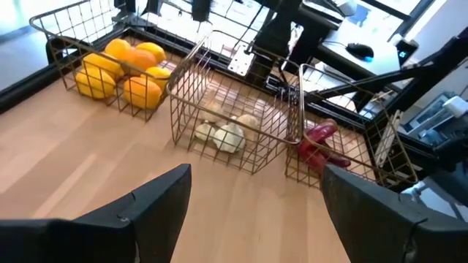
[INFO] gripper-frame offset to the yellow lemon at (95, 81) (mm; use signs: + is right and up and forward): -261, 0, 326
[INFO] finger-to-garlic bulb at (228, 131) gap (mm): 306
